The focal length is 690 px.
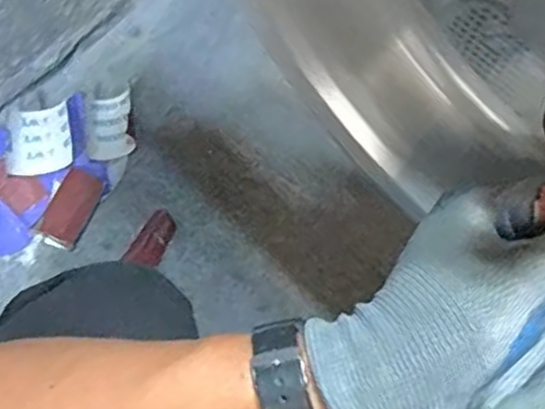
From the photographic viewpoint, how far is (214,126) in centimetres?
91.3

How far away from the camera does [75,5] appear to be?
853 mm

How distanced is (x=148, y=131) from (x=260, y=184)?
16.4 cm

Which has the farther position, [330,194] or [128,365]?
[330,194]

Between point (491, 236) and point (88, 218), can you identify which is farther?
point (88, 218)

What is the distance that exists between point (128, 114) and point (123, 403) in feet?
2.098

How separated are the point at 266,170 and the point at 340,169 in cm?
9.5

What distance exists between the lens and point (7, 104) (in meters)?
0.867

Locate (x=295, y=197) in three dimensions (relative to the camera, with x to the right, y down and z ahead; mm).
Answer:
(28, -9, 892)

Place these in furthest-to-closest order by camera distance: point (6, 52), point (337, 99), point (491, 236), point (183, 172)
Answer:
point (183, 172) → point (6, 52) → point (337, 99) → point (491, 236)

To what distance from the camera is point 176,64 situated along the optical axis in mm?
941

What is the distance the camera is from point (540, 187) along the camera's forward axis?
1.001 ft

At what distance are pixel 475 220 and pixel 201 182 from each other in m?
0.618

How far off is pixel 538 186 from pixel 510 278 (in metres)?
0.052

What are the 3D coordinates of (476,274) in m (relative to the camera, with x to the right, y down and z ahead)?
(0.081, 0.028, 0.281)

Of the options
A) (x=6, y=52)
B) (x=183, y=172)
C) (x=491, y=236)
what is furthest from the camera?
(x=183, y=172)

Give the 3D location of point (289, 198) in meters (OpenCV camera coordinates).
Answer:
(0.021, -0.008, 0.893)

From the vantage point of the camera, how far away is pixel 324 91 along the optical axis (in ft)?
1.404

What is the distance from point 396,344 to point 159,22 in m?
0.771

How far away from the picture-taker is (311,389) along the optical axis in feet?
0.987

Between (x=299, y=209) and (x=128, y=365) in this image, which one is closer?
(x=128, y=365)

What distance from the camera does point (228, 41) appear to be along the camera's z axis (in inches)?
37.24

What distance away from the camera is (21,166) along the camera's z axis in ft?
2.796
